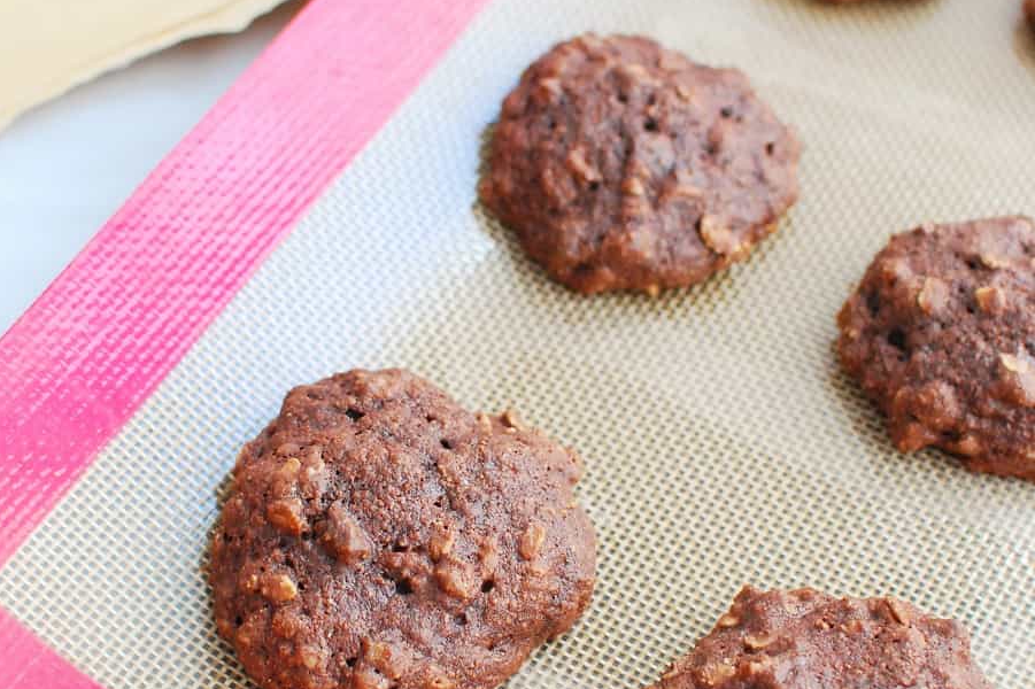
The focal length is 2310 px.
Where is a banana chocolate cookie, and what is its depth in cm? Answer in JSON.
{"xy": [396, 550], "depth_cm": 36.0}
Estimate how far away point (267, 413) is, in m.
0.381
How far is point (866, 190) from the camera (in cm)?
41.1
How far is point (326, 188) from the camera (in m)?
0.396
